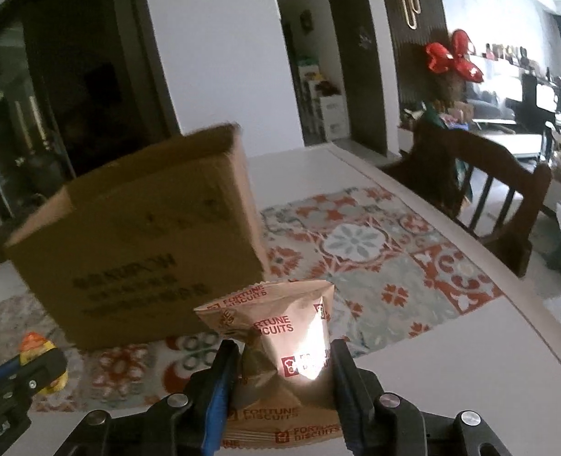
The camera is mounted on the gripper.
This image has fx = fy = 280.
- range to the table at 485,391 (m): 0.14
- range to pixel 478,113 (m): 2.23
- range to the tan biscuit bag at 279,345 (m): 0.09
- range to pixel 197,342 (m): 0.24
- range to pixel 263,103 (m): 1.34
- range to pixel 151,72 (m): 1.14
